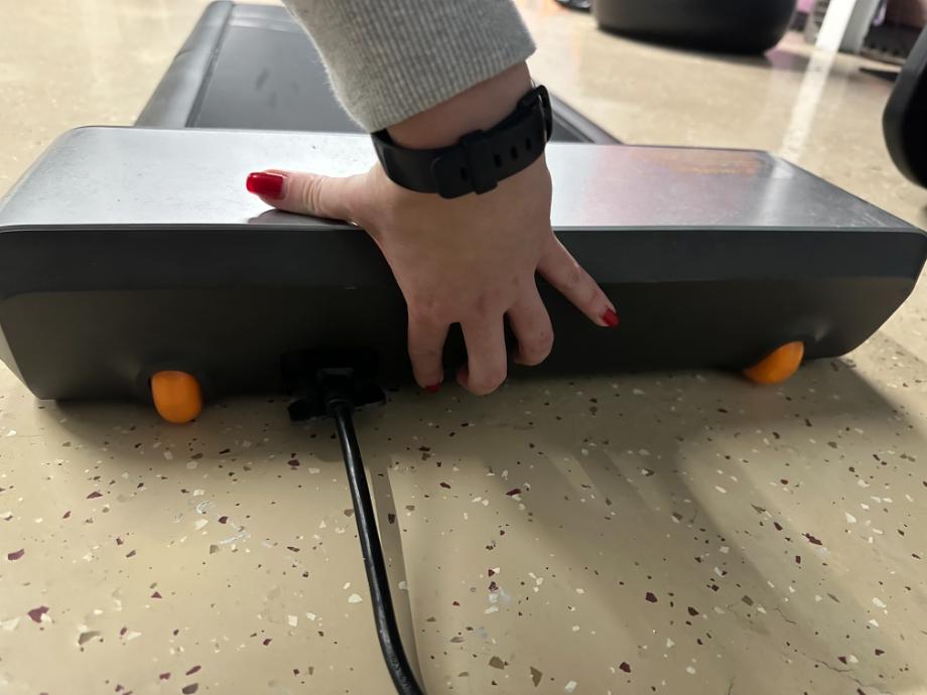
Query: If you measured from the camera, would the cord plug housing or the black smartwatch be closer?
Result: The black smartwatch
Query: From the camera, how far is the orange roller wheel at pixel (777, 364)?
Result: 46 cm
Query: Let me know the depth of point (315, 246).
Result: 37 cm
Query: In this picture, how far from the camera is point (499, 140)?
Result: 33 cm
Query: depth of point (139, 270)
Result: 36 cm
Query: What is the direct line distance between point (315, 246) and point (139, 270)?
Result: 7 cm
Query: What's the distance to point (345, 55) from the camera position?
Result: 32 cm
